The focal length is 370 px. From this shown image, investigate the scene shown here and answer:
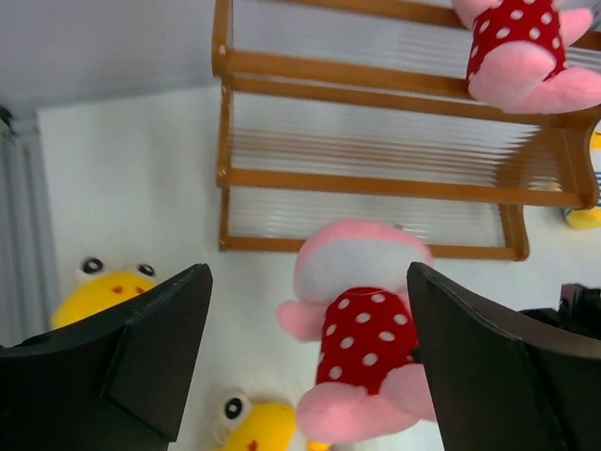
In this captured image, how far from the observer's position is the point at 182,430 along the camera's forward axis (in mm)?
459

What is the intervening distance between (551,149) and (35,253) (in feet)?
2.49

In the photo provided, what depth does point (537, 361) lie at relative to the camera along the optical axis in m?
0.06

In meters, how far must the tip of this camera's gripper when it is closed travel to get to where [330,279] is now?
0.12

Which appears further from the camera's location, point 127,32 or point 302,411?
point 127,32

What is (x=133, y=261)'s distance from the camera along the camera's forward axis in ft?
1.68

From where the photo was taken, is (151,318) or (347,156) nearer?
(151,318)

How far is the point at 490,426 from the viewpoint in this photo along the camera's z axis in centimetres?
8.0

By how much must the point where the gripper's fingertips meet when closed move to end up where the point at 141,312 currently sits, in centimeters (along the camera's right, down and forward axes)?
(-4.3, 0.3, -5.6)

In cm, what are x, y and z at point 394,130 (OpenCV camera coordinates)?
(16.0, -17.1, 65.5)

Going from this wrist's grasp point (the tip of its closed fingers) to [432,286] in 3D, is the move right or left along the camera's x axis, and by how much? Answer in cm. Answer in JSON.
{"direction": "right", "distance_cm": 4.0}

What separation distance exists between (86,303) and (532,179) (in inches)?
25.31

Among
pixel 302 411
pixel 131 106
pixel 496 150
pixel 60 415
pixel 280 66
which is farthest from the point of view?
pixel 496 150

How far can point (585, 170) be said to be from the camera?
1.603ft

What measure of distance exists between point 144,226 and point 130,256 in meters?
0.05

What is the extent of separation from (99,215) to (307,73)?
1.263ft

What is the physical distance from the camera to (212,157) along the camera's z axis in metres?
0.58

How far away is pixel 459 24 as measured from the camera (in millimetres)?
351

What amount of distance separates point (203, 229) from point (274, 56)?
1.002ft

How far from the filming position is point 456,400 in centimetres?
9.9

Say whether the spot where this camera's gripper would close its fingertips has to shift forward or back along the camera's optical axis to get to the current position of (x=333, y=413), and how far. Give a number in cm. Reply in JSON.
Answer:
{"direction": "forward", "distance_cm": 5.0}

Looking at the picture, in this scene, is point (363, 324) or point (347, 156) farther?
point (347, 156)

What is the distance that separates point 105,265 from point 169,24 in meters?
0.35

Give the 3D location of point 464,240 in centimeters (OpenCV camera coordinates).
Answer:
(26.5, 2.3, 60.9)

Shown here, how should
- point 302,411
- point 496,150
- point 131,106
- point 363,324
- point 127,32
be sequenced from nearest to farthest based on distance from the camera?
point 302,411, point 363,324, point 127,32, point 131,106, point 496,150

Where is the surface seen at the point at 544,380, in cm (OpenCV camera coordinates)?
(4.0, 2.6, 6.1)

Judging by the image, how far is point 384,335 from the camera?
0.729 feet
